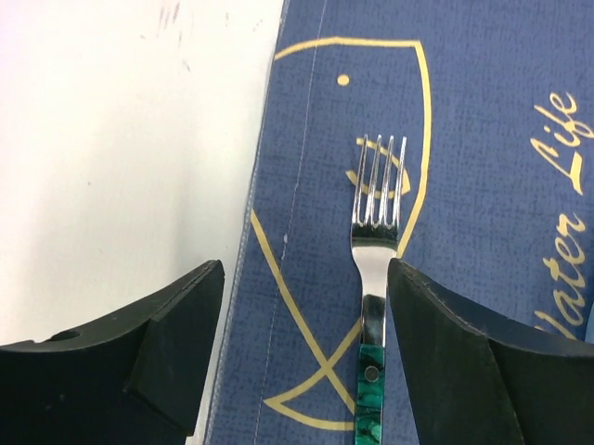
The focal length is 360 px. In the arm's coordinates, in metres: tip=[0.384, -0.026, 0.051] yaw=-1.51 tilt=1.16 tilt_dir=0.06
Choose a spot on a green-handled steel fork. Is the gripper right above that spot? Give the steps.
Green-handled steel fork: pixel (376, 241)
Going straight down, the gripper lands at: (304, 279)
Gap right in the image ≈ 0.035 m
Gap up in the image ≈ 0.018 m
Image right, in the arm's axes = (cos(yaw), sin(yaw)) = (cos(-1.51), sin(-1.51)) = (0.061, -0.998)
Image up, in the arm's axes = (-sin(yaw), cos(yaw)) = (0.998, 0.061)
Move = gap right × image right + gap up × image up = 0.035 × (0.061, -0.998) + 0.018 × (0.998, 0.061) = (0.020, -0.034) m
Goal = tip + move = (0.384, -0.026) + (0.020, -0.034) = (0.404, -0.060) m
Distance to move = √(0.020² + (-0.034)²) = 0.039 m
Lined up (within 0.02 m)? 0.039 ≥ 0.02, so no
